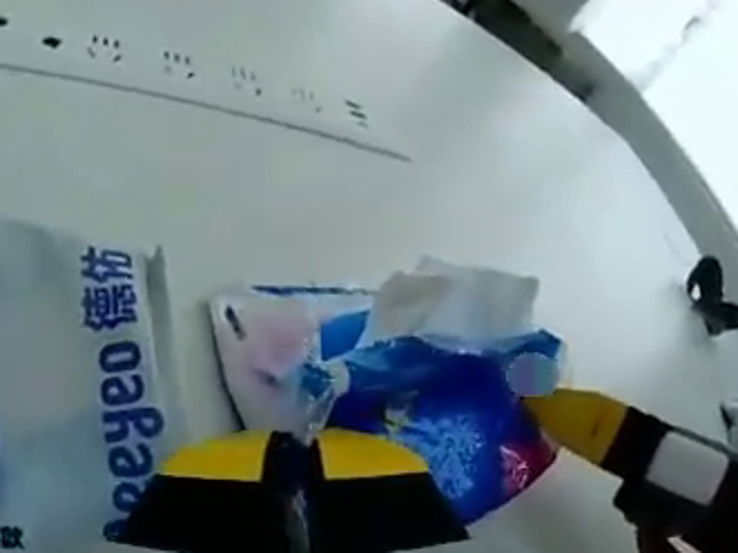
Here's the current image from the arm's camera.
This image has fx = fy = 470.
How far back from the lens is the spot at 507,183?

40.8 cm

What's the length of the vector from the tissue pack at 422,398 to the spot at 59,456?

10.9 cm

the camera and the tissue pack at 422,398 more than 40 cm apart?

Nope

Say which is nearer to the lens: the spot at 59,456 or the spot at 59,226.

The spot at 59,456

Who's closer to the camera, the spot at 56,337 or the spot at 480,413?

The spot at 56,337

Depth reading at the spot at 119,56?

20.0 cm

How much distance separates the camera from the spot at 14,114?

14.3 cm

